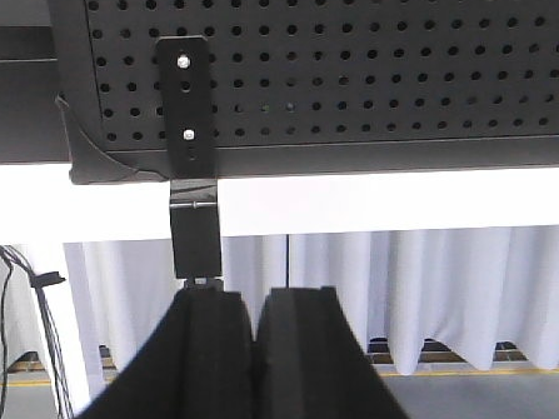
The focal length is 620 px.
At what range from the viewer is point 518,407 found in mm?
1369

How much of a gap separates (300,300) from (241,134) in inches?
11.31

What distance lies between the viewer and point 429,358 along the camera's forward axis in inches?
57.19

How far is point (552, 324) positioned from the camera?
54.54 inches

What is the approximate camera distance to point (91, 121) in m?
0.37

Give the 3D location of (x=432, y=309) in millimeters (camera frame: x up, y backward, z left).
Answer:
(-220, -1400, -336)

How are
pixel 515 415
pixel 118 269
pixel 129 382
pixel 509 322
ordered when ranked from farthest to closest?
pixel 509 322 → pixel 515 415 → pixel 118 269 → pixel 129 382

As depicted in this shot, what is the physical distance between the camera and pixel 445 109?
38.6cm

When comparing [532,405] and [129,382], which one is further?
[532,405]

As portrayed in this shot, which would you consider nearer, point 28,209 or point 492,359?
point 28,209

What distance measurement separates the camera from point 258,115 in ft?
1.24

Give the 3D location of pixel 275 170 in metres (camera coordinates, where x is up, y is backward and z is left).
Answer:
(0.025, -0.400, 0.002)

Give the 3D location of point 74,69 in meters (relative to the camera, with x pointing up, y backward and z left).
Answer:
(0.082, -0.356, 0.121)

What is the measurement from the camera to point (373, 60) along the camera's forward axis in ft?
1.20

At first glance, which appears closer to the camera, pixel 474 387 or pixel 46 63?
pixel 46 63

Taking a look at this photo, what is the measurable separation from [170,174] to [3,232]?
109 mm

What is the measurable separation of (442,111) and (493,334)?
1102 millimetres

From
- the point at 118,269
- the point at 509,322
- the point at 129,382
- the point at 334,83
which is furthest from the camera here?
the point at 509,322

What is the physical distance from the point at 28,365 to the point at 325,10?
1.30 meters

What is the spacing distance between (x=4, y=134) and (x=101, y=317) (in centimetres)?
100.8

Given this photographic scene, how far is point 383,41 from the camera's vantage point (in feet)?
1.18

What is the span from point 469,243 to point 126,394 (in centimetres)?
128.4

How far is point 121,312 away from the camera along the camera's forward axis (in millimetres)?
1316
